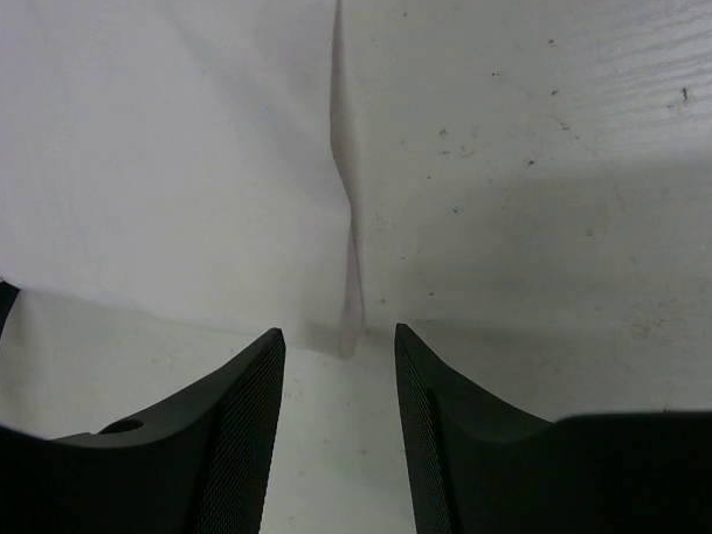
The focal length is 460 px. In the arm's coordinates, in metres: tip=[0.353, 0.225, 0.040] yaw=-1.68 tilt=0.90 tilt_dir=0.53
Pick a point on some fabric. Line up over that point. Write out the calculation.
Fabric: at (158, 170)
Going straight down, the gripper lands at: (372, 321)
Error right in the image ≈ -0.122 m
Error up in the image ≈ 0.057 m
Image right, in the arm's axes = (cos(yaw), sin(yaw)) = (cos(-1.68), sin(-1.68)) = (-0.109, -0.994)
Image up, in the arm's axes = (-sin(yaw), cos(yaw)) = (0.994, -0.109)
Move = error right × image right + error up × image up = -0.122 × (-0.109, -0.994) + 0.057 × (0.994, -0.109) = (0.070, 0.115) m
Goal = tip + move = (0.353, 0.225) + (0.070, 0.115) = (0.423, 0.340) m
Length of the move = √(0.070² + 0.115²) = 0.135 m
Lined up before the move (within 0.02 m)? 0.135 ≥ 0.02, so no
